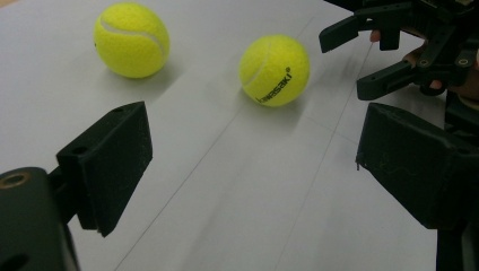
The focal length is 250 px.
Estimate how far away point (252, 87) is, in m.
0.222
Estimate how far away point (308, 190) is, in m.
0.211
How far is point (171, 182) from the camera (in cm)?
19.5
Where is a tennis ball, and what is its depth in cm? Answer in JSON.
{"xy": [130, 33], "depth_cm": 20.3}
